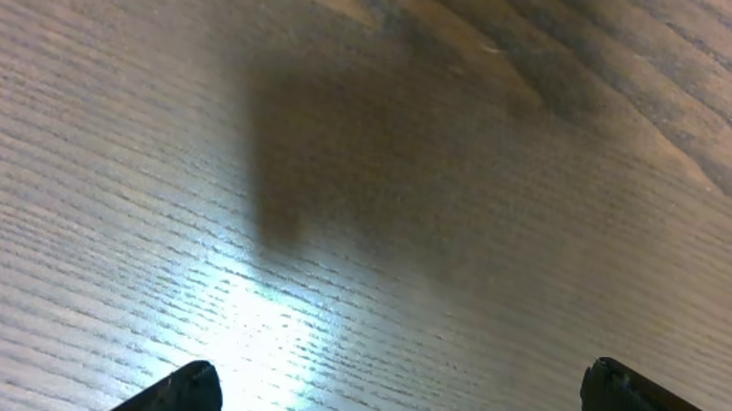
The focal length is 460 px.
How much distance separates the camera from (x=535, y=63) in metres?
0.152

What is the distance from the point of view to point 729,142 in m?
0.159

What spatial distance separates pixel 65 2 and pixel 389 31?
0.312 ft

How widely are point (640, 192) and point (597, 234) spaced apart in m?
0.022

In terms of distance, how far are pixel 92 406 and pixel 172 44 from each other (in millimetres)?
121

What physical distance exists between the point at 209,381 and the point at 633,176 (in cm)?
15.0

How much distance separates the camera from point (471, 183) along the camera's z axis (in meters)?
0.156

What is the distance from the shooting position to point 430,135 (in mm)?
153

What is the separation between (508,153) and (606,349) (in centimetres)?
8.5

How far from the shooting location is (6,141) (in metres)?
0.147

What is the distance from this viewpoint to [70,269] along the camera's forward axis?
0.500 ft

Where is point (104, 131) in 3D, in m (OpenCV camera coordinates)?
(-0.080, -0.023, 0.148)

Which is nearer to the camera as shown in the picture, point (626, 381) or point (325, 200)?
point (626, 381)

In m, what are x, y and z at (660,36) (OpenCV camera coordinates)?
(0.102, -0.059, 0.152)

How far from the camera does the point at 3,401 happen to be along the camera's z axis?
0.156 metres

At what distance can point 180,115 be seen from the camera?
0.148 metres

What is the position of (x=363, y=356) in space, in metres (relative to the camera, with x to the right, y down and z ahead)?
(-0.001, 0.053, 0.161)

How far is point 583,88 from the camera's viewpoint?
153 mm

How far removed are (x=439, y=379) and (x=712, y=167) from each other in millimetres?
128

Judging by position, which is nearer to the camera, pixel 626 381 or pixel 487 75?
pixel 626 381
